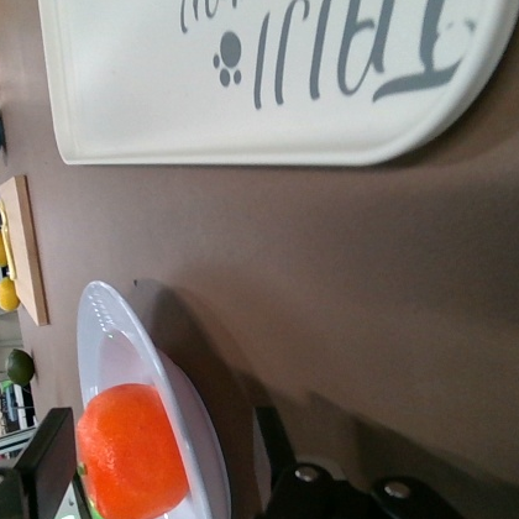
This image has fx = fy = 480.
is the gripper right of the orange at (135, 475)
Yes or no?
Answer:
yes
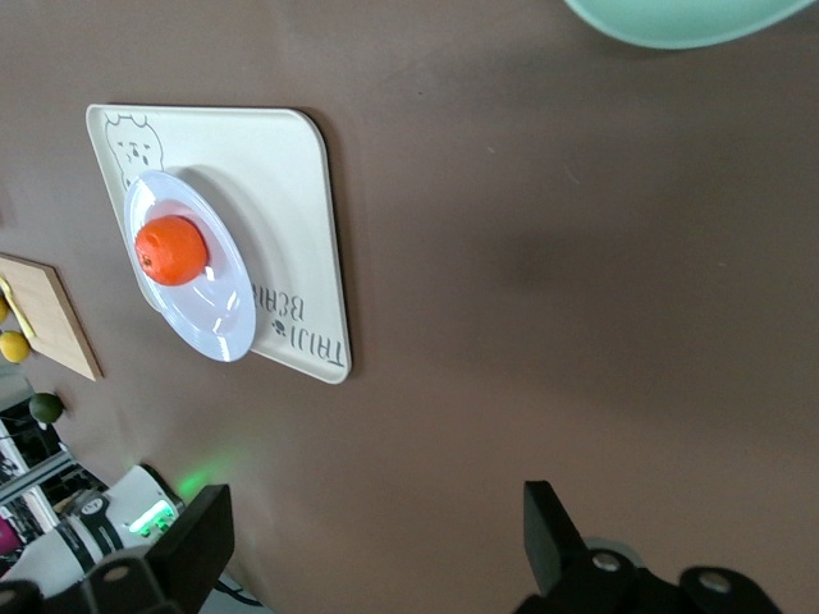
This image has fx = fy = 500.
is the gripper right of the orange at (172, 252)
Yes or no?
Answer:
yes
